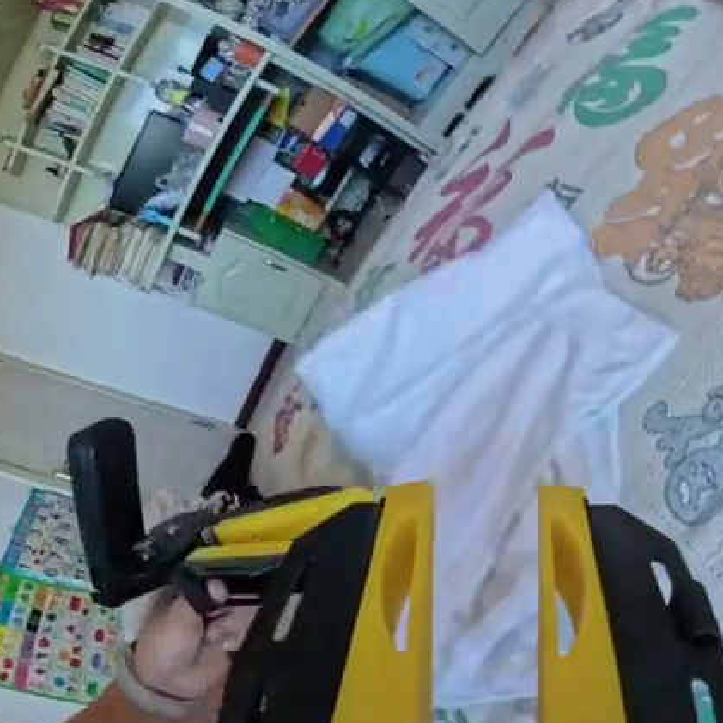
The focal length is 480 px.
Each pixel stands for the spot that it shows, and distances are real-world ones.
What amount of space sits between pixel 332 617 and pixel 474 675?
183 millimetres

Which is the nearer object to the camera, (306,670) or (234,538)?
(306,670)

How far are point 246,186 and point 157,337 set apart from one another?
935mm

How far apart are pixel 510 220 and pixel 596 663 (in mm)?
375

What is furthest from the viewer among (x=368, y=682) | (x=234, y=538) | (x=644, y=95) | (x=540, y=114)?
(x=540, y=114)

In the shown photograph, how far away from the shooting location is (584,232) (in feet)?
0.97

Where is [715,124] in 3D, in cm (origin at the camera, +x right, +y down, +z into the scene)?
(20.1, -16.4, 23.6)

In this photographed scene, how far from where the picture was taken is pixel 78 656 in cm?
131.1

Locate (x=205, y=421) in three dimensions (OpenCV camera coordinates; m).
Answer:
(-0.938, 0.318, 2.867)

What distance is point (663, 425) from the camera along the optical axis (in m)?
0.18

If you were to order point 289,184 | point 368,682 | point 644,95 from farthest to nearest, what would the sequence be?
point 289,184
point 644,95
point 368,682

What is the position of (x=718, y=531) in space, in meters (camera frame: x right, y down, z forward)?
(0.131, 0.057, 0.136)

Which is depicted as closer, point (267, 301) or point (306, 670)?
point (306, 670)

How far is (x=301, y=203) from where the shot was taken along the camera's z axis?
2194 mm

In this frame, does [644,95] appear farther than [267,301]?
No

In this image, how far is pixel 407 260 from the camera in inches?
21.61

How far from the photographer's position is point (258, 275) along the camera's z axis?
206.5 cm

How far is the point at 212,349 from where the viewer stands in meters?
2.66

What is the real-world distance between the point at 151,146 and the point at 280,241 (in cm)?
71.7

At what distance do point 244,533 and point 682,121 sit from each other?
0.38 meters

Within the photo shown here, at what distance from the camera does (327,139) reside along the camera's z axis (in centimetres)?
185.4

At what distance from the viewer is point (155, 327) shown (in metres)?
2.52

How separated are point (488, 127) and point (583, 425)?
0.45 meters
